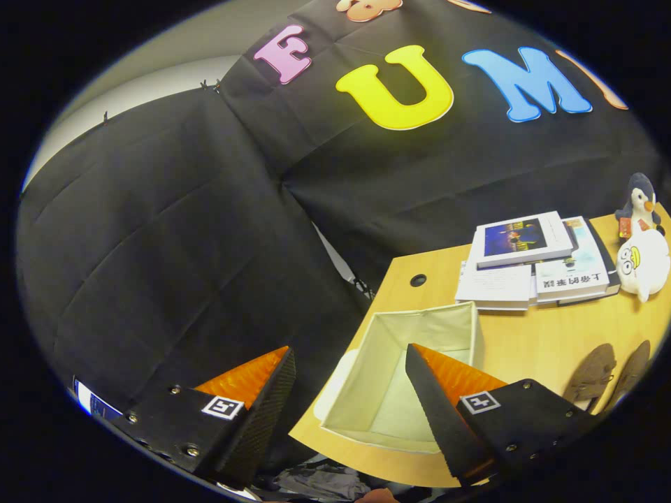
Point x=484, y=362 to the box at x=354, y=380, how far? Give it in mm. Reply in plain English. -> That's roughly 256 millimetres.
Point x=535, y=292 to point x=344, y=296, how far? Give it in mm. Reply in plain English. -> That's roughly 845 millimetres.
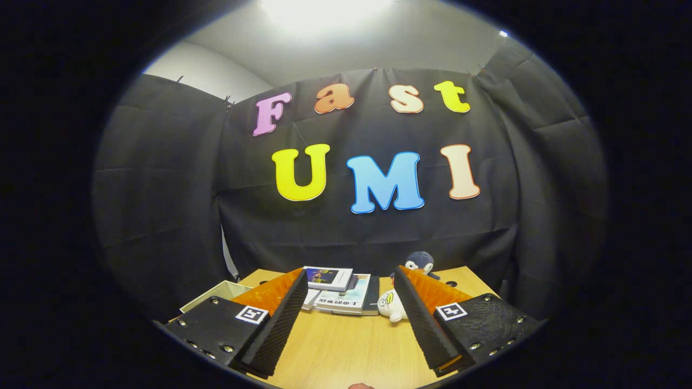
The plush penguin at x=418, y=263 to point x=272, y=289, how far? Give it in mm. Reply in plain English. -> That's roughly 542 millimetres.
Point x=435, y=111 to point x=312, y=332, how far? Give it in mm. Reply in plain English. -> That's roughly 1221 millimetres.
